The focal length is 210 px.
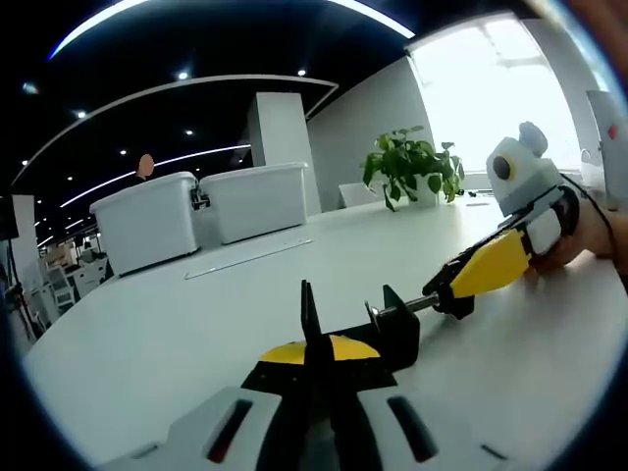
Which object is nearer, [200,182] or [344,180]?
[200,182]

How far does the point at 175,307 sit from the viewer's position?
0.221 m

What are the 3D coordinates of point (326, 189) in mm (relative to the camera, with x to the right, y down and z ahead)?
(123, -1030, 4294)

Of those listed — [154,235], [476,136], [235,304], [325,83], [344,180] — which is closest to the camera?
[235,304]

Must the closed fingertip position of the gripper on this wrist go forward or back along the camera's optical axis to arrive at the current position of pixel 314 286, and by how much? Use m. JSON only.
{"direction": "forward", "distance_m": 0.115}

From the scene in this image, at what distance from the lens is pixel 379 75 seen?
2231mm

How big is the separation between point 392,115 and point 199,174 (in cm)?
464.2

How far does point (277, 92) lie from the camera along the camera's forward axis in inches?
104.24

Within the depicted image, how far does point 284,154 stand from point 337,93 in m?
1.702

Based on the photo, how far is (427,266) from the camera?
0.226m

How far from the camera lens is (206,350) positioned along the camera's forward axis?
136 millimetres

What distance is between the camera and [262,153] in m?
2.729

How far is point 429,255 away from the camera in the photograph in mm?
256

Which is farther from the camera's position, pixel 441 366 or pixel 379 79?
pixel 379 79

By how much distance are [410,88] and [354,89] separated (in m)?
1.161

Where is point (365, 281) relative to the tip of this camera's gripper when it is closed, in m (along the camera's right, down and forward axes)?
(0.053, -0.003, 0.102)

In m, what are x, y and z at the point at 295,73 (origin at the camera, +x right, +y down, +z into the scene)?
(-0.371, -2.500, 2.374)

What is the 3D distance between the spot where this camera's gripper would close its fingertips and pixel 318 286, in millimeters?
113

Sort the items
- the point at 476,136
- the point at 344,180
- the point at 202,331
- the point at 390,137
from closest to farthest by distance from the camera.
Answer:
the point at 202,331
the point at 390,137
the point at 476,136
the point at 344,180

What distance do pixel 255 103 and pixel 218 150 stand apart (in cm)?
228.0

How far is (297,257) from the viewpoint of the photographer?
37.1cm

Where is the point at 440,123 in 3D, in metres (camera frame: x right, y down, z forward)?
(1.383, -1.335, 1.825)

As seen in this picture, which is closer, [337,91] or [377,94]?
[377,94]

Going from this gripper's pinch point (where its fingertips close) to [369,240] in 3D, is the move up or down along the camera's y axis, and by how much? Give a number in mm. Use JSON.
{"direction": "up", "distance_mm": 46}

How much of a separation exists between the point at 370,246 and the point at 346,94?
3.632m

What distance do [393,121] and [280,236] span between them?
102.22 inches

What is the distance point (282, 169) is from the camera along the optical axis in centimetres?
71.7
